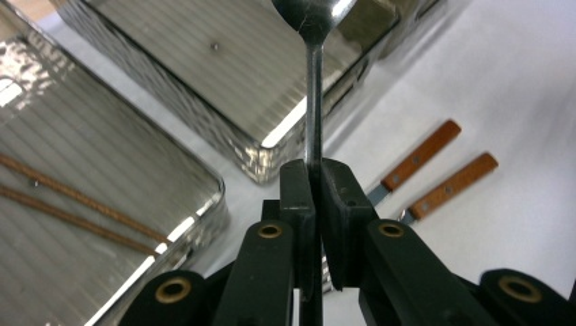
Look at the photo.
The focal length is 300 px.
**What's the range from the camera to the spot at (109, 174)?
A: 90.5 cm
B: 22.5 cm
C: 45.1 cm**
B

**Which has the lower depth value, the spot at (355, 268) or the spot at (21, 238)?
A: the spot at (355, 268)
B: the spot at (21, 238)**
A

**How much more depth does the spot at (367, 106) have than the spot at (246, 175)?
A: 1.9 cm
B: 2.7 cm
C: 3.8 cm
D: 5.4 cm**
C

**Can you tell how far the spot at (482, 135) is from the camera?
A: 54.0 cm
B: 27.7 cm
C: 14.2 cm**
B

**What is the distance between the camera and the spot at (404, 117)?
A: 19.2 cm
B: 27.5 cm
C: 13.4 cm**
B

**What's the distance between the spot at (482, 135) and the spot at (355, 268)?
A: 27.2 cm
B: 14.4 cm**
A

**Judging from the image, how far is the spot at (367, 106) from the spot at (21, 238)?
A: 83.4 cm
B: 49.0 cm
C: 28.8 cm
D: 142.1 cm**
C

